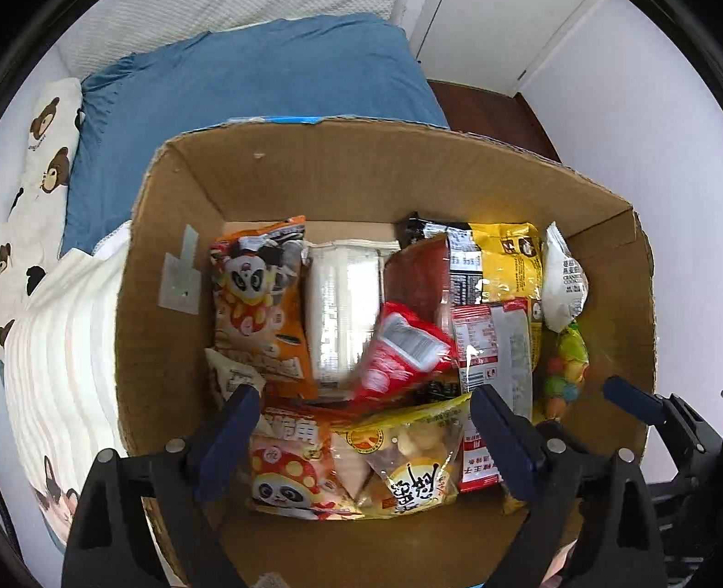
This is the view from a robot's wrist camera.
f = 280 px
Who is nearer to the camera, the spot at column 314, row 265 or the spot at column 216, row 432? Reply in plain English.

The spot at column 216, row 432 sits closer.

depth from camera for the spot at column 176, row 176
Measure in inches. Reply in plain English.

The camera is 4.2 inches from the spot at column 176, row 176.

Which has more distance from the camera: the spot at column 236, row 215 or the spot at column 428, row 367? Reply in plain English.

Farther: the spot at column 236, row 215

what is distance of the spot at column 465, row 469 to the camera
Measure in inches. Reply in plain English.

Estimated at 5.0 inches.

